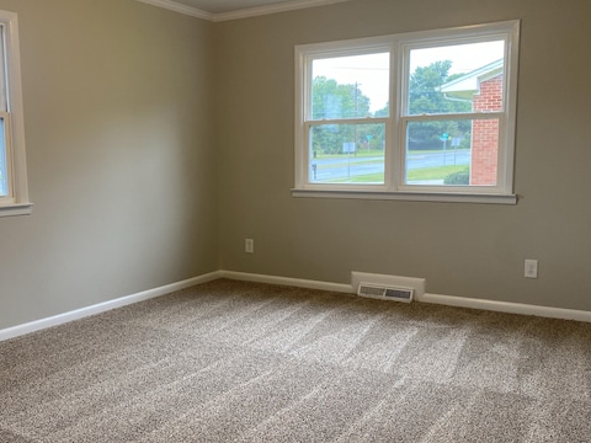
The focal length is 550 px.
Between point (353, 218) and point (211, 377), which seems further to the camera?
point (353, 218)

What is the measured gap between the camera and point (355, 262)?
15.7ft

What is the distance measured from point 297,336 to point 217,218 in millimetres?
2088

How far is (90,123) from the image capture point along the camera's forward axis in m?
4.05

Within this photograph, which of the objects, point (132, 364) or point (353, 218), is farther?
point (353, 218)

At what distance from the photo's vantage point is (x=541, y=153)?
401 cm

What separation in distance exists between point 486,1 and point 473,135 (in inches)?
38.0

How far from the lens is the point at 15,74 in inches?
138

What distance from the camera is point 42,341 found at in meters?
3.51

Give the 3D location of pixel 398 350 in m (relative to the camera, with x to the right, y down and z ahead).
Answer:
(0.64, 0.80, 3.43)

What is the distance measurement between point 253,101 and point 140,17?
1.23 meters

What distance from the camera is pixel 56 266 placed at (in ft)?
12.7

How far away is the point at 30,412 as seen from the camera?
2521mm

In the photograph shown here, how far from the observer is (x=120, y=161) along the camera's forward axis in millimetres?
4310

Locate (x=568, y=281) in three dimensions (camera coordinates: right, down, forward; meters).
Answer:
(1.95, 0.43, 4.00)

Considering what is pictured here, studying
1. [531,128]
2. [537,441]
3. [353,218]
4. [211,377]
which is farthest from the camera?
[353,218]

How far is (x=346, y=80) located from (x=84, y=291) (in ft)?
9.07

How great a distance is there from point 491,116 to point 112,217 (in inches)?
119

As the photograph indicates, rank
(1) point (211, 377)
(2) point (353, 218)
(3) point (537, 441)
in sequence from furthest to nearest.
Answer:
1. (2) point (353, 218)
2. (1) point (211, 377)
3. (3) point (537, 441)

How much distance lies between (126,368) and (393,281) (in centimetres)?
239

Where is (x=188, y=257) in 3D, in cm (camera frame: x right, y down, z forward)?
(-100, 34, 509)

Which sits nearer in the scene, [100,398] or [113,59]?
[100,398]

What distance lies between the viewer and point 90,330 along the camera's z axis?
12.3 ft
